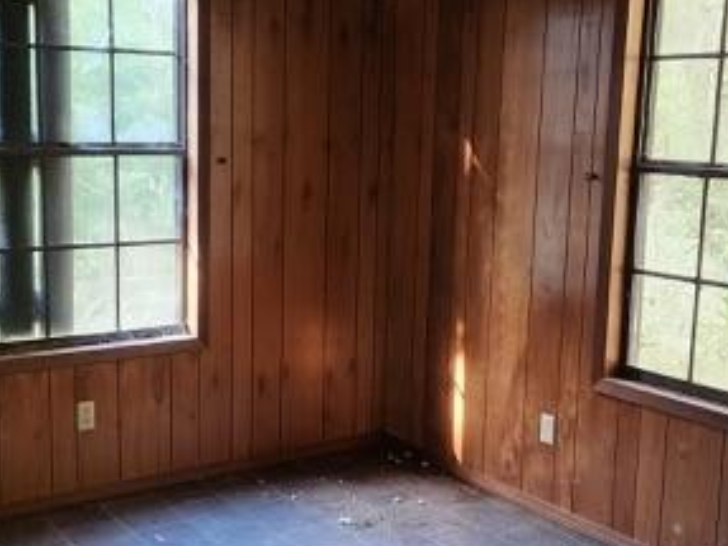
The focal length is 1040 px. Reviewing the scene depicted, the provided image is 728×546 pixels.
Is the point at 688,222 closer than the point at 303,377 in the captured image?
Yes

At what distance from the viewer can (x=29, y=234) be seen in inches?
150

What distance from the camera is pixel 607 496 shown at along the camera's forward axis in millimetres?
3757

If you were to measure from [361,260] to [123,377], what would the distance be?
47.6 inches

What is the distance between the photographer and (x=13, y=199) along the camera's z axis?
12.4ft

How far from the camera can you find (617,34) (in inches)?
142

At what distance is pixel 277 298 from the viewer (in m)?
4.47

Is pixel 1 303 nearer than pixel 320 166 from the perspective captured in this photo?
Yes

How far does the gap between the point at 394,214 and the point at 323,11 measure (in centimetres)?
94

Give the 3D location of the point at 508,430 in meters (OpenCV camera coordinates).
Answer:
(0.58, 0.63, 4.17)

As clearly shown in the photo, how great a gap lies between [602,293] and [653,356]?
28 centimetres

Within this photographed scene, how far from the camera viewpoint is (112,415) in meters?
4.07

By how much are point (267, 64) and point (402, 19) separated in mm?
667

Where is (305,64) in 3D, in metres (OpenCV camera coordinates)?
(-0.25, -0.88, 4.38)

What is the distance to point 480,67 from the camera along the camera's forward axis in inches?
164

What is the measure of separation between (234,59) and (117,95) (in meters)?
0.51

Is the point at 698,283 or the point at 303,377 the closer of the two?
the point at 698,283

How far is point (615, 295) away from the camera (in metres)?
3.69

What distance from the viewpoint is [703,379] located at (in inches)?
136

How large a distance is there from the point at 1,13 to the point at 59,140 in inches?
19.1

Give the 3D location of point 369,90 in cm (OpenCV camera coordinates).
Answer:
(2, -80, 457)
